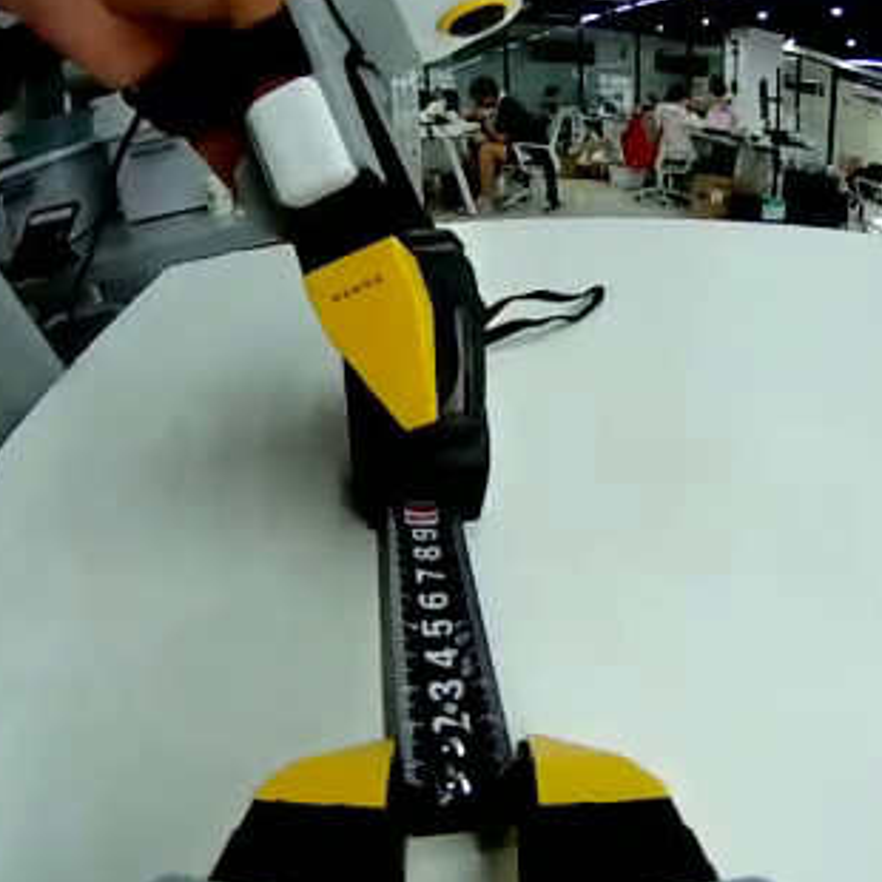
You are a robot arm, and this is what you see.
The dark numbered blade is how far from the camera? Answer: 4.6 inches
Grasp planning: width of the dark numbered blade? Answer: 1.0 inches
